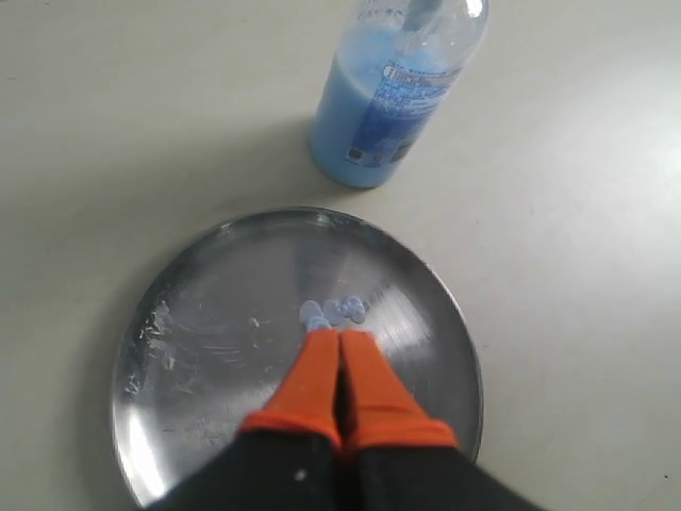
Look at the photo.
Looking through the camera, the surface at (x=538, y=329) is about 441 mm away.
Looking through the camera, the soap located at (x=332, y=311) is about 401 mm away.
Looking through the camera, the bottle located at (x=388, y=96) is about 348 mm away.
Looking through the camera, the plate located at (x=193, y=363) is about 362 mm away.
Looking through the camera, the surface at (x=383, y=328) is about 405 mm away.
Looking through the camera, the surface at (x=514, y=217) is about 484 mm away.
